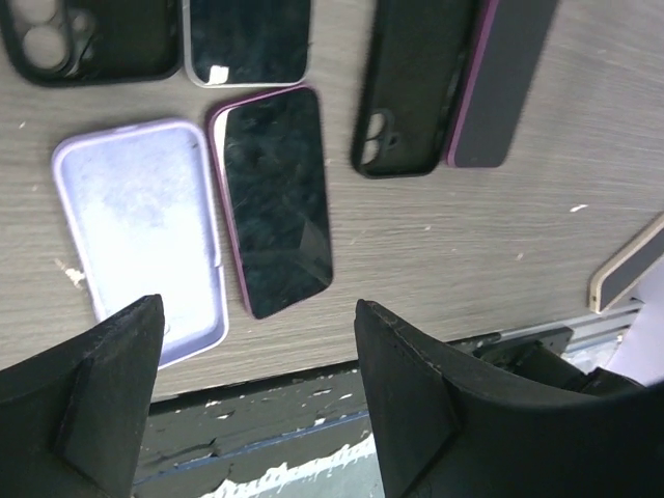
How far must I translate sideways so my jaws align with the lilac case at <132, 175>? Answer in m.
left: 0.066 meters
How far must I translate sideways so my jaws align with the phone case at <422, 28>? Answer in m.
right: 0.100 meters
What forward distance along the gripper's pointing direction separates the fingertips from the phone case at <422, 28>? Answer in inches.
7.8 inches
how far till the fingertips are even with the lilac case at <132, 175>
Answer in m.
0.097 meters
